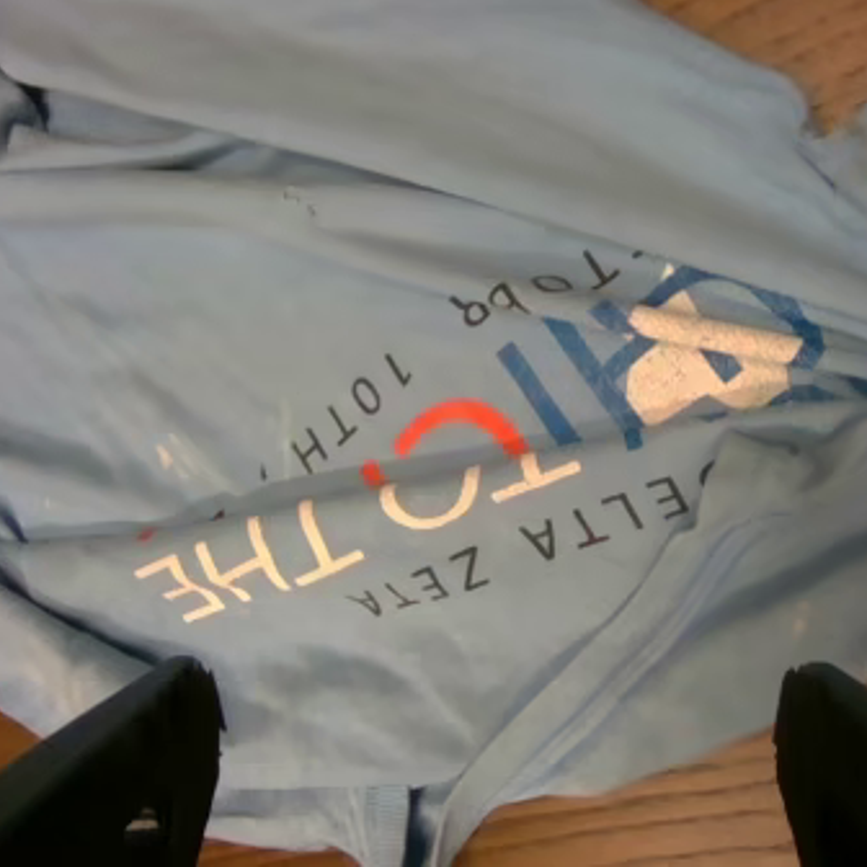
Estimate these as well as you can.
1. For the next grasp on the light blue T-shirt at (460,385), shift left or shift right?
A) right
B) left
B
2. How far ahead of your fingertips is the light blue T-shirt, counting only the way the gripper faces?
A) 130 millimetres
B) 85 millimetres
C) 200 millimetres
D) 56 millimetres
C
